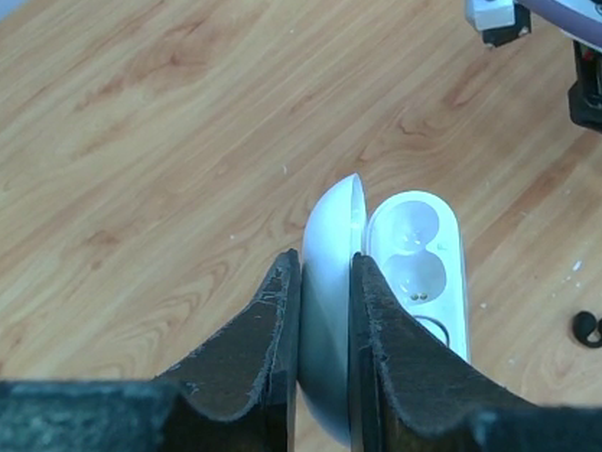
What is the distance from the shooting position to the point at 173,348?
1.451 feet

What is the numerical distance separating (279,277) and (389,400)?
57mm

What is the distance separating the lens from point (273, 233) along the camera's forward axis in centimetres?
46.0

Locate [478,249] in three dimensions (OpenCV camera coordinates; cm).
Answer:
(12.5, 1.6, 43.4)

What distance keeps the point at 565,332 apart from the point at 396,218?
0.970ft

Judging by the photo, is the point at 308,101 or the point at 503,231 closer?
the point at 503,231

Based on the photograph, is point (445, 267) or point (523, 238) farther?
point (523, 238)

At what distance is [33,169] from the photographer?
1.659 ft

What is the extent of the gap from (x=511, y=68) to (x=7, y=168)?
1.340 feet

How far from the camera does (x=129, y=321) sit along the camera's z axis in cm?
45.4

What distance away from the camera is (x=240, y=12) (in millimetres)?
528

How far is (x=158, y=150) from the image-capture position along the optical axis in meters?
0.495

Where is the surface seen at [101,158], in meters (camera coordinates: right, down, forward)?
(-0.157, -0.054, 0.500)

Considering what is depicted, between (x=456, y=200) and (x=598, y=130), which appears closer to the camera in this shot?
(x=598, y=130)

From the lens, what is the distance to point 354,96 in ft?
1.598

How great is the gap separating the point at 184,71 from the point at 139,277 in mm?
175

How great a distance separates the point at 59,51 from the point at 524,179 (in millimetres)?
400

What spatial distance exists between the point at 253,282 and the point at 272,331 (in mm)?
355

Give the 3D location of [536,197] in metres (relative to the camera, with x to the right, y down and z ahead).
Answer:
(0.169, -0.021, 0.439)

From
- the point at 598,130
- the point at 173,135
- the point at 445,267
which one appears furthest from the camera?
the point at 173,135

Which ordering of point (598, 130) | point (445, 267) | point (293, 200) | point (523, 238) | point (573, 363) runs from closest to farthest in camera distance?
1. point (445, 267)
2. point (598, 130)
3. point (573, 363)
4. point (523, 238)
5. point (293, 200)

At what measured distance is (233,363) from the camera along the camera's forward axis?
85 mm

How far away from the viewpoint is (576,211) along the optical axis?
1.417 feet
